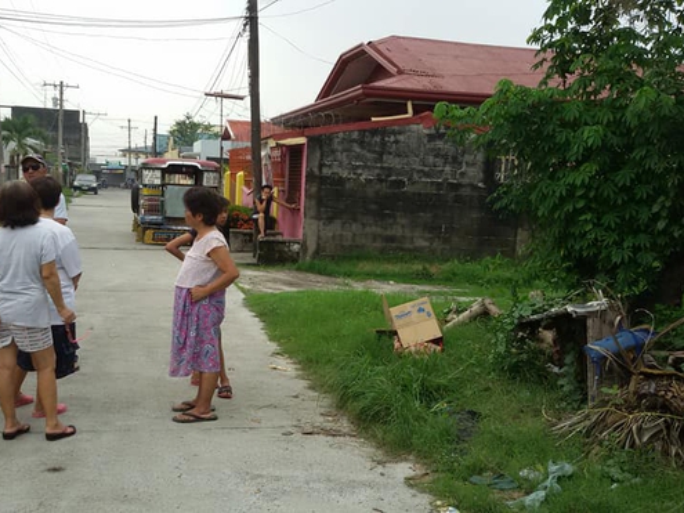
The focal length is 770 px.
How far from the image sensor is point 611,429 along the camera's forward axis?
4.24 metres

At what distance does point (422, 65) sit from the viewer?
17982mm

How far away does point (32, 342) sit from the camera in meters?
4.48

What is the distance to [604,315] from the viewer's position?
4841 millimetres

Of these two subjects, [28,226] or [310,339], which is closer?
[28,226]

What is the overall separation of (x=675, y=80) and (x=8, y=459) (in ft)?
16.5

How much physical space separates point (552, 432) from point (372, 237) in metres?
10.4

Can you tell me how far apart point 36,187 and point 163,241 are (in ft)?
43.6

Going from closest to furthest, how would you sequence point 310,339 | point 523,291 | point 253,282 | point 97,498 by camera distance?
point 97,498 → point 310,339 → point 523,291 → point 253,282

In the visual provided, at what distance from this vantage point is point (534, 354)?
5.67m

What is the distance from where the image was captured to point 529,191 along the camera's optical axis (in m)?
6.03

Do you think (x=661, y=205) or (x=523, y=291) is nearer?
(x=661, y=205)

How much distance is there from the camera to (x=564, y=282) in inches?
240

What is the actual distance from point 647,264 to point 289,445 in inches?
110

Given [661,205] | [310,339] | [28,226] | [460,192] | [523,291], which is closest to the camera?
[28,226]

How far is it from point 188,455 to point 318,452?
0.78 m

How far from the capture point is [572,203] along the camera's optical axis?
221 inches

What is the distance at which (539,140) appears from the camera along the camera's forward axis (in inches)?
231

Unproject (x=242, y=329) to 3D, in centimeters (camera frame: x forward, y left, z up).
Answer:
(850, 111, -81)

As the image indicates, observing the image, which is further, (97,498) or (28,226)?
(28,226)

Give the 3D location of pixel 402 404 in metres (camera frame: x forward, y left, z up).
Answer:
(5.12, -0.40, -0.98)

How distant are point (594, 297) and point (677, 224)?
0.75 meters

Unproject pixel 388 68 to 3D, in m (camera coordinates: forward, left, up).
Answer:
(17.63, -1.07, 4.31)
